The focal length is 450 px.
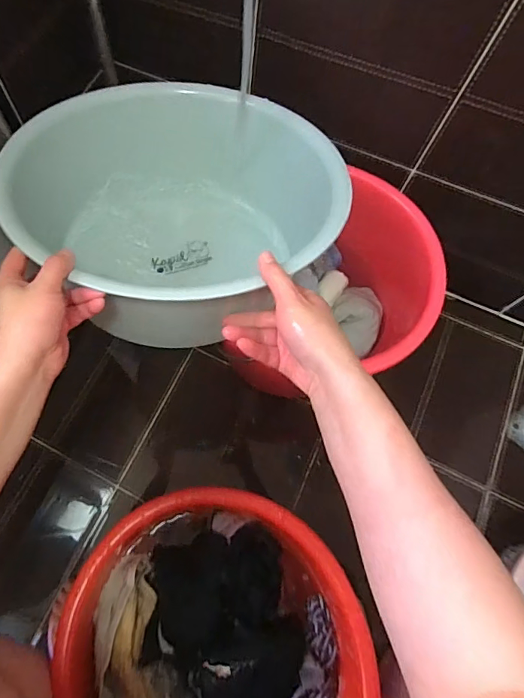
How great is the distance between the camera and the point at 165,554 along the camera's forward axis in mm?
606

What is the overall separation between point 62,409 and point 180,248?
1.566 feet

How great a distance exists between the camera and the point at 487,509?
0.900 m

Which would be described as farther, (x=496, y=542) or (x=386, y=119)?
(x=496, y=542)

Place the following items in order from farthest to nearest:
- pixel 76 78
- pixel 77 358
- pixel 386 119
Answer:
pixel 77 358
pixel 386 119
pixel 76 78

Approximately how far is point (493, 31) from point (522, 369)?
670 mm

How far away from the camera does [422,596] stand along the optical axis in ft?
1.073

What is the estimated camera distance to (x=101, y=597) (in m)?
0.582

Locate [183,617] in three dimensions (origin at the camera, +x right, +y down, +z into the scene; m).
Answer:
(-0.101, 0.323, 0.580)

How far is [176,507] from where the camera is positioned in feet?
1.875

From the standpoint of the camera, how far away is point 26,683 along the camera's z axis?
0.447m

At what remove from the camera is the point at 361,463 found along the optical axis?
13.91 inches

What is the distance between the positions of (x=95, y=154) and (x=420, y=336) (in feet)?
1.699

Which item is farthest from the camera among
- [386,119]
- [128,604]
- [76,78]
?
[386,119]

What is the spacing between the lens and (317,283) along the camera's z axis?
82.2cm

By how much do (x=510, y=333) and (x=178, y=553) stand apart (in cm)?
79.7

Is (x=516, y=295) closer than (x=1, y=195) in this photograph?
No

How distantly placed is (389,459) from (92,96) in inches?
21.99

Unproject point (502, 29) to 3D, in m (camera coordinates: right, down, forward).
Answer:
(0.274, -0.373, 0.528)

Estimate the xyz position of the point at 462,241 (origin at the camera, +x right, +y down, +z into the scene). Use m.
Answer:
(0.412, -0.234, 0.992)

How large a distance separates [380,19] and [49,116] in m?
0.443

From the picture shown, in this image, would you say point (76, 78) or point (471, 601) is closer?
point (471, 601)

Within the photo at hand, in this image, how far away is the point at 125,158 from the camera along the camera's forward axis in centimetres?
61.8
